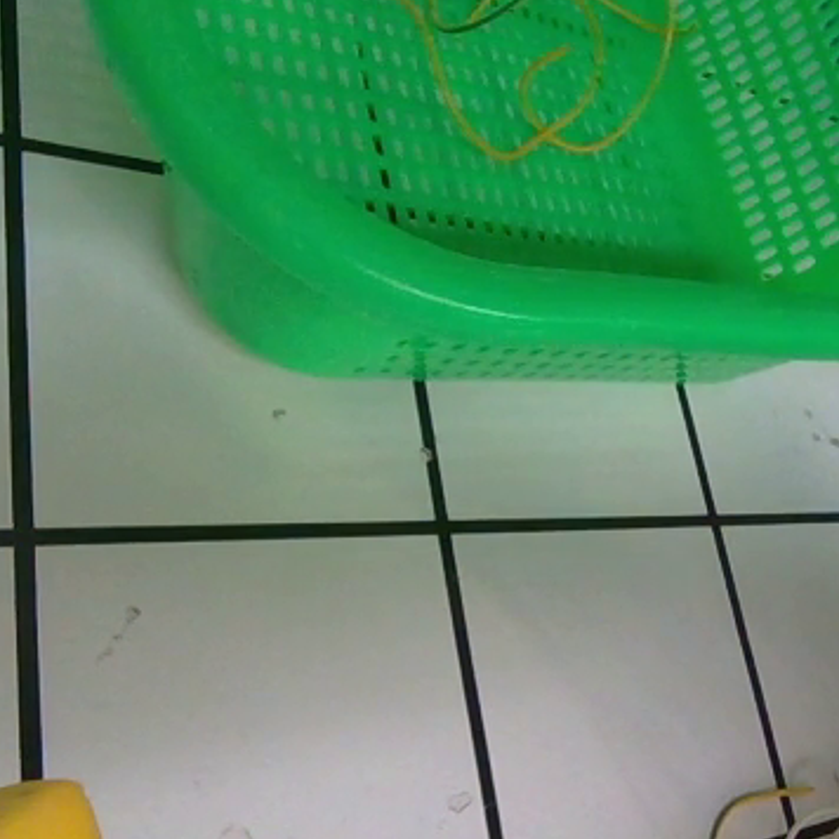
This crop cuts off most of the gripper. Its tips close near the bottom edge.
Q1. would 0.5 metres of forward travel leave the gripper short of the green basket at column 811, row 201
A1. No

Q2. Up or down, and how much, to bring the fingers in line with the green basket at column 811, row 201 in the wrist camera picture, in meters? Answer in a sentence.
A2. In the wrist camera image, the vertical offset of the green basket at column 811, row 201 from the gripper's pointing line is 0.019 metres up.

Q3. The green basket at column 811, row 201 sideways from the fingers: how far, in meters? Answer in a sentence.
A3. The lateral offset of the green basket at column 811, row 201 from the gripper fingertips is 0.091 metres right.

